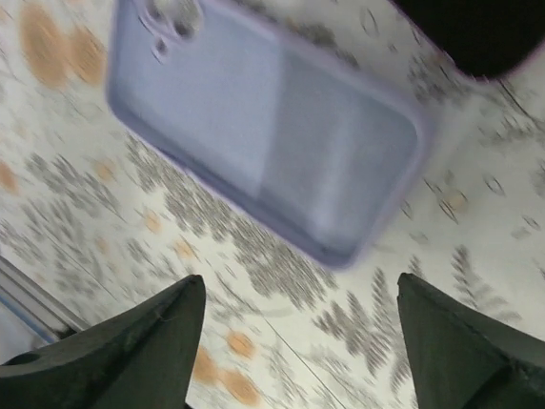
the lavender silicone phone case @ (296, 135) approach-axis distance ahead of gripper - 6.3 cm
